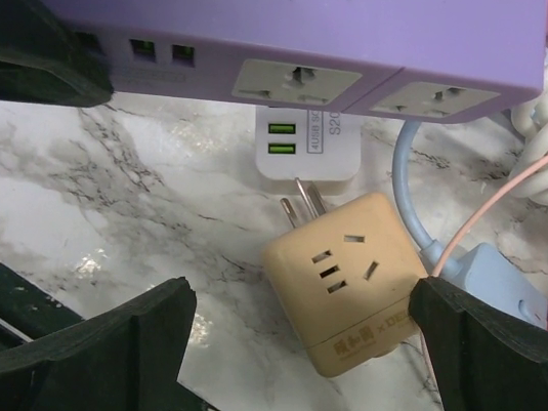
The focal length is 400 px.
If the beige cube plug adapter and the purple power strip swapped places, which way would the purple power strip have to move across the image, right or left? Right.
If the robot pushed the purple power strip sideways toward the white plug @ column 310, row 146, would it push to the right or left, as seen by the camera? Right.
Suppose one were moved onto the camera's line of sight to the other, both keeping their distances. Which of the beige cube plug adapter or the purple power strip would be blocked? The beige cube plug adapter.
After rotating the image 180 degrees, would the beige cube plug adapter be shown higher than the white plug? Yes.
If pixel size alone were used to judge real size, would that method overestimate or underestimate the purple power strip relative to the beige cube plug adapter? Overestimate.
